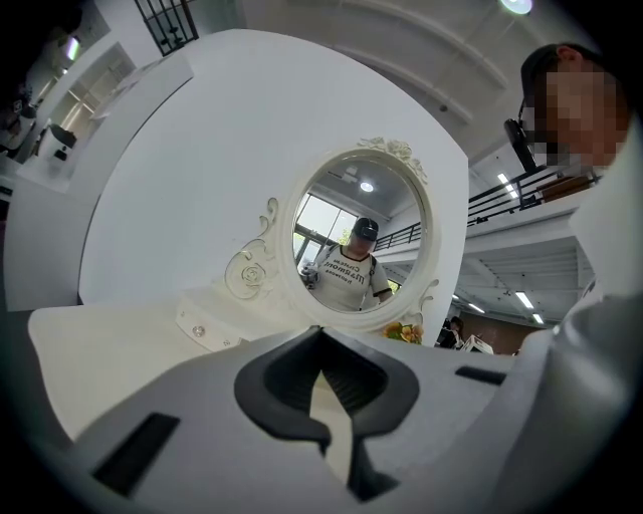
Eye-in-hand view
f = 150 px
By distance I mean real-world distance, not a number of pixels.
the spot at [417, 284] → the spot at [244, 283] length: 52.2cm
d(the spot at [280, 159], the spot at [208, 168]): 25.6cm
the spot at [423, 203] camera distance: 49.0cm
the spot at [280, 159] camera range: 42.6cm
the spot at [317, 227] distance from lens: 45.8cm
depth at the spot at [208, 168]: 40.0cm
